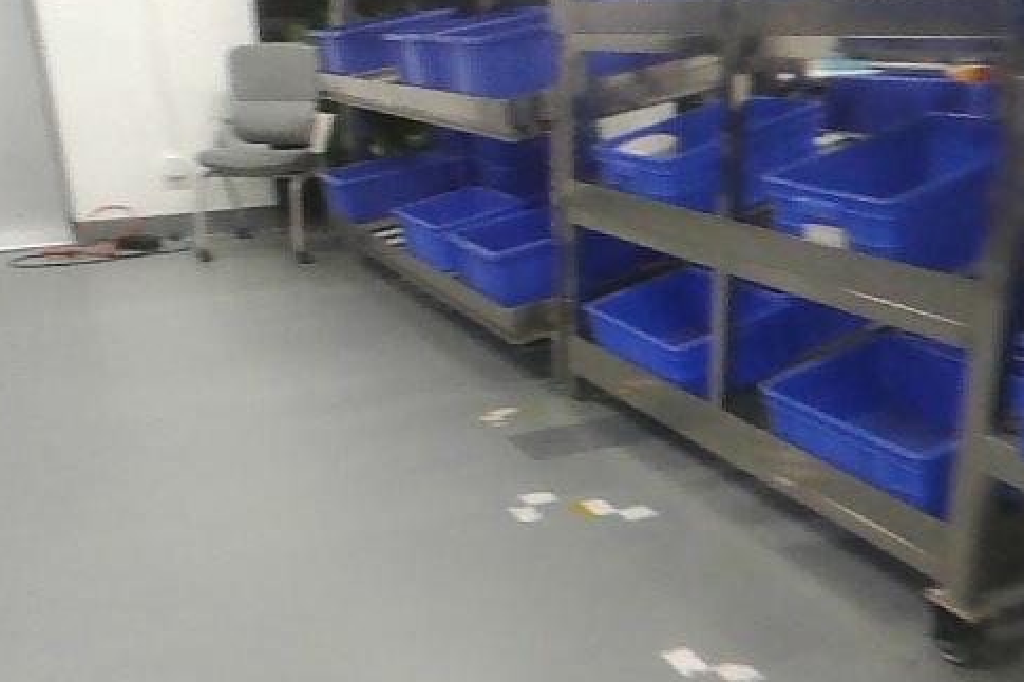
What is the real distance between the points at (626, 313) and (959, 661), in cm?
131.9
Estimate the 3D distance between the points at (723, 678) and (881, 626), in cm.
31.5
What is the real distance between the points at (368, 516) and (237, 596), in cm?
38.0
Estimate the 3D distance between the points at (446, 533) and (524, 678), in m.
0.55
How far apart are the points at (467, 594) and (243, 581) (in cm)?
43.7
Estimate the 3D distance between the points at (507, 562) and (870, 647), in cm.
69.6
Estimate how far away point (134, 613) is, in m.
1.89
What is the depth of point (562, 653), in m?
1.74
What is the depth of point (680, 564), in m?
2.00
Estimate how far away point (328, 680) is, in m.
1.66
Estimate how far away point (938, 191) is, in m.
1.72
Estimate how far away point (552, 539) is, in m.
2.14
